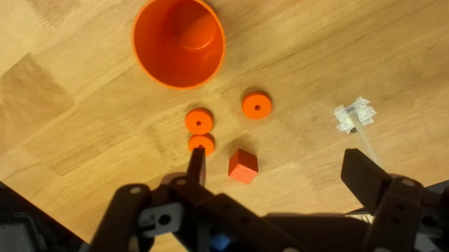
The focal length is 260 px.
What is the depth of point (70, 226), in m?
0.473
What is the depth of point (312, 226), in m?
0.090
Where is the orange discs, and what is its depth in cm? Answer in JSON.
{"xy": [257, 105], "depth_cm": 32.3}
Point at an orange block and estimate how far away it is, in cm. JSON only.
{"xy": [242, 167], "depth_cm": 33.7}
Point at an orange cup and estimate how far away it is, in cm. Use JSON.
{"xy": [179, 45], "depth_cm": 28.6}
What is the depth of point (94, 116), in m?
0.347
